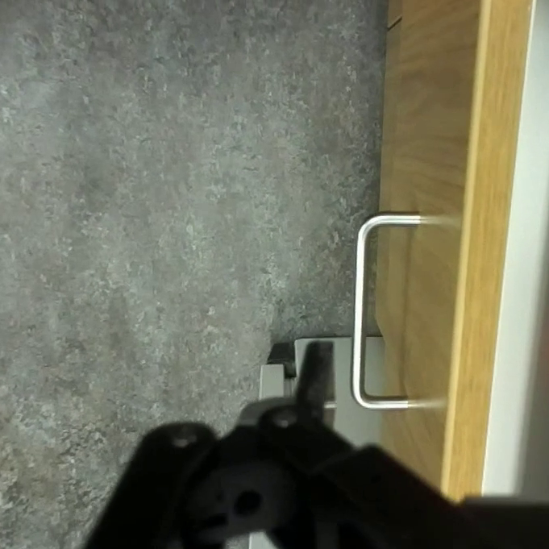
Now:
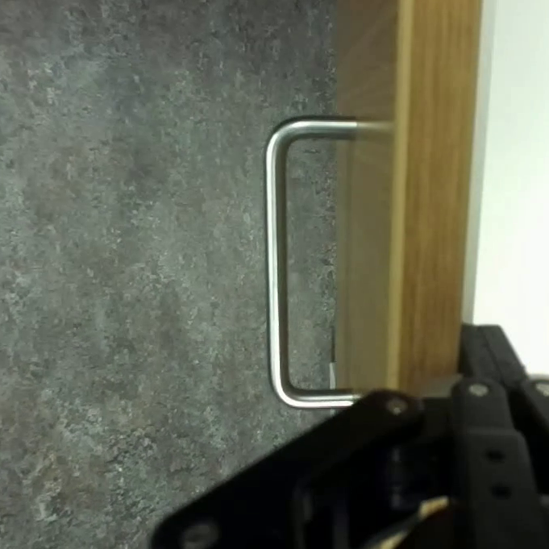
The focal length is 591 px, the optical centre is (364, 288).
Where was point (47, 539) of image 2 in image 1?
[4, 525]
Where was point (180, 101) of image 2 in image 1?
[127, 121]
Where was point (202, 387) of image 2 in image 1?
[149, 385]
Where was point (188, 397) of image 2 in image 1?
[135, 394]
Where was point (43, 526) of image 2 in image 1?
[1, 512]
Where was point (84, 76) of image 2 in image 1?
[37, 98]
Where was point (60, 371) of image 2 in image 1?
[16, 369]
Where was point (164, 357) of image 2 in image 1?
[114, 357]
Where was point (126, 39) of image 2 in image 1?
[75, 64]
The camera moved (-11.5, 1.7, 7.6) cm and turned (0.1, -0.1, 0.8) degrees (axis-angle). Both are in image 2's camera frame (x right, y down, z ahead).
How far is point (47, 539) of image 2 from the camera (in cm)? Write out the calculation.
In image 1: (4, 525)
Lens distortion: small
Without the rotation = (4, 525) rotated by (-0.1, 0.1, -0.8) degrees = (9, 531)
Shift in x = 9 − 47 = -38 px
Pixels from centre = 9 − 364 = -355 px
Depth = (focal length × move right − pixels from centre × move ahead) / shift = (591 × (-11.5) − (-355) × 7.6) / (-38) = (-6796.5 − (-2698)) / (-38) = -4098.5 / (-38) = 107.9 cm
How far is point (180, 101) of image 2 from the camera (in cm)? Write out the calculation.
In image 1: (127, 121)
Lens distortion: small
Without the rotation = (127, 121) rotated by (-0.1, 0.1, -0.8) degrees = (126, 126)
Shift in x = 126 − 180 = -54 px
Pixels from centre = 126 − 364 = -238 px
Depth = (focal length × move right − pixels from centre × move ahead) / shift = (591 × (-11.5) − (-238) × 7.6) / (-54) = (-6796.5 − (-1808.8)) / (-54) = -4987.7 / (-54) = 92.4 cm
